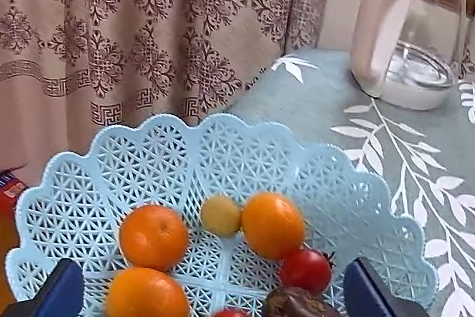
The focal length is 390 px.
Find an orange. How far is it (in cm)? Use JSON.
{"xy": [146, 304], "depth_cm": 17.1}
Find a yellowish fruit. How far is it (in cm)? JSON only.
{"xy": [219, 213], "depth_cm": 24.5}
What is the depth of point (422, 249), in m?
0.187
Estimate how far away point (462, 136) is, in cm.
39.1
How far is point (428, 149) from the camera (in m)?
0.361
